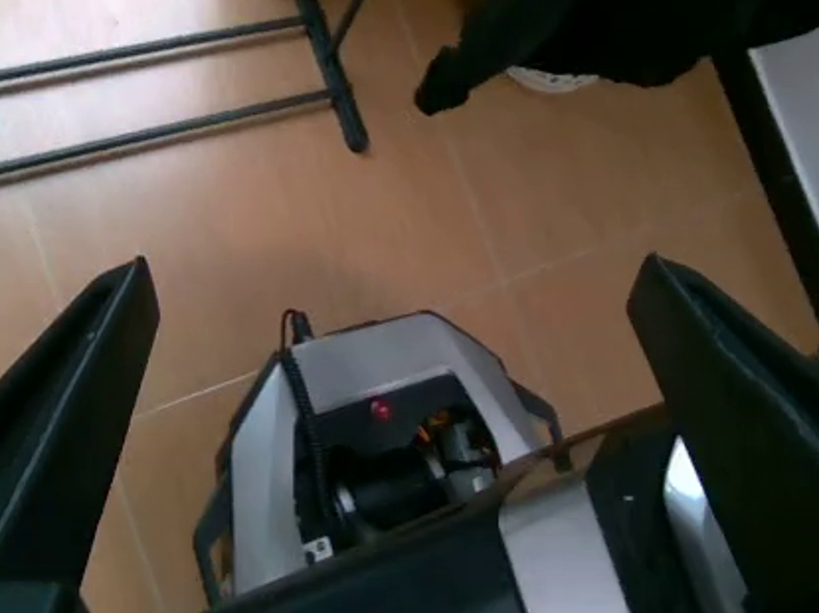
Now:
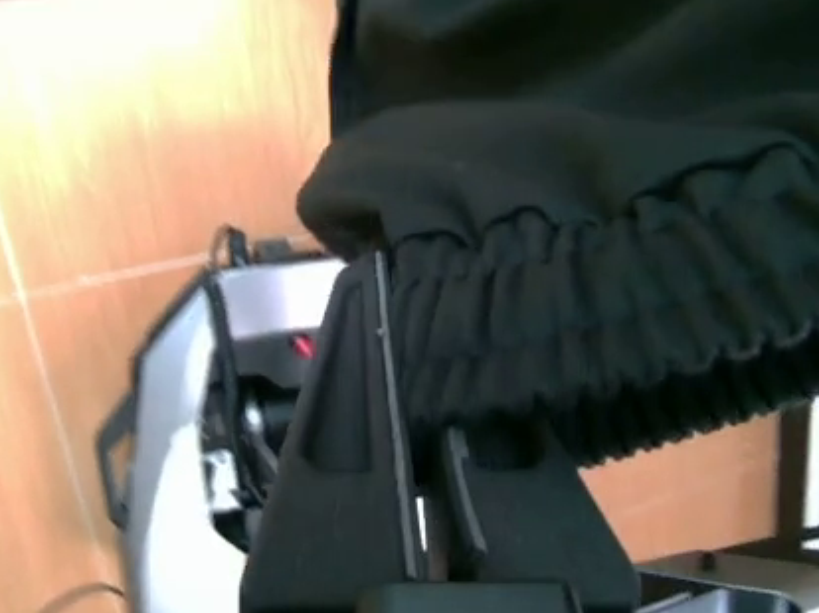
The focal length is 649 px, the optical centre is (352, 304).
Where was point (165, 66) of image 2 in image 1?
[209, 208]
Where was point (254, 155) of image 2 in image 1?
[295, 270]
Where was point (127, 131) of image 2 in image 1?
[183, 265]
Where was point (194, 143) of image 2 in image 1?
[242, 267]
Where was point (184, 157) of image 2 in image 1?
[235, 280]
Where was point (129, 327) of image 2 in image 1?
[204, 446]
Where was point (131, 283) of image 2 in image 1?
[202, 402]
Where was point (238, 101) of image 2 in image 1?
[275, 227]
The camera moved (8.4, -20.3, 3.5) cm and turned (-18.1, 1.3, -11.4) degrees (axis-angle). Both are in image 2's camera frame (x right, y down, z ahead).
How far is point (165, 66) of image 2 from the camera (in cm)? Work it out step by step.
Match in image 1: (209, 208)
Lens distortion: small
Without the rotation = (209, 208) rotated by (18.1, -1.3, 11.4) degrees = (223, -52)
Parallax in y = -52 − 66 = -118 px
Pixels from centre = -52 − 304 = -356 px
Depth = (focal length × move down − pixels from centre × move ahead) / parallax = (649 × (-20.3) − (-356) × 3.5) / (-118) = (-13174.7 − (-1246)) / (-118) = -11928.7 / (-118) = 101.1 cm
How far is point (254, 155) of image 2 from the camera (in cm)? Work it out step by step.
Match in image 1: (295, 270)
Lens distortion: small
Without the rotation = (295, 270) rotated by (18.1, -1.3, 11.4) degrees = (305, 41)
Parallax in y = 41 − 155 = -114 px
Pixels from centre = 41 − 304 = -263 px
Depth = (focal length × move down − pixels from centre × move ahead) / parallax = (649 × (-20.3) − (-263) × 3.5) / (-114) = (-13174.7 − (-920.5)) / (-114) = -12254.2 / (-114) = 107.5 cm
